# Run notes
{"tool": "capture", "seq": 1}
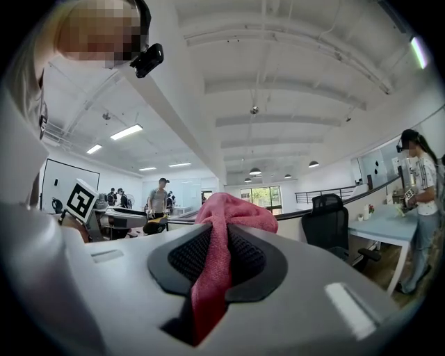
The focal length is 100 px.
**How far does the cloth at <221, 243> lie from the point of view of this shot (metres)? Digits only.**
0.09

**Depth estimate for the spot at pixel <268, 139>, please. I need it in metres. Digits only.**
4.49

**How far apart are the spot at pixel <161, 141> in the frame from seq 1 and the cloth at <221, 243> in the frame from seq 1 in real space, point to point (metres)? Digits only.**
4.84

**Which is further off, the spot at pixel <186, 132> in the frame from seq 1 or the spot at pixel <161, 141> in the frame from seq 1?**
spot at pixel <161, 141> in the frame from seq 1

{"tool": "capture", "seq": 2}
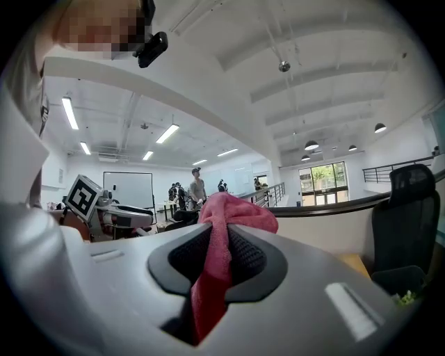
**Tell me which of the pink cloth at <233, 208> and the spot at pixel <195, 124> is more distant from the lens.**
spot at pixel <195, 124>

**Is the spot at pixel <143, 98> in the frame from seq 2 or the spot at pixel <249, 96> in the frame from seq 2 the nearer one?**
spot at pixel <143, 98> in the frame from seq 2

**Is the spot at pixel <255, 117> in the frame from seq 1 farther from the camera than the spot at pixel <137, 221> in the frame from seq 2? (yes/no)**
Yes.

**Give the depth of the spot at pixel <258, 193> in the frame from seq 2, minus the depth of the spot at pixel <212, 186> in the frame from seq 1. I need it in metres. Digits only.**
-3.74

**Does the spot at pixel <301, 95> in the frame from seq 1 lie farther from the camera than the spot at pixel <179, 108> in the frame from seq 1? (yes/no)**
Yes.

